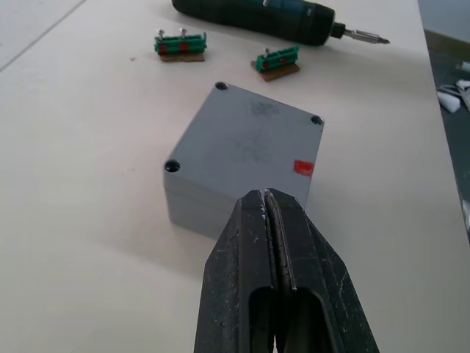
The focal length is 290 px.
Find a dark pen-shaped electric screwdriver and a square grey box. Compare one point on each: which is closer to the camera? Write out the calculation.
Dark pen-shaped electric screwdriver: at (253, 15), depth ≈ 26.7 cm
Square grey box: at (192, 208), depth ≈ 14.2 cm
Comparison: 14.2 < 26.7
Closer: square grey box
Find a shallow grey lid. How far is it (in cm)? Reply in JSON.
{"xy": [253, 139], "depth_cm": 14.3}
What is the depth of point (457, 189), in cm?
21.1
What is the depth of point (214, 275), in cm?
6.3
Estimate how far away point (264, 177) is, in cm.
13.1
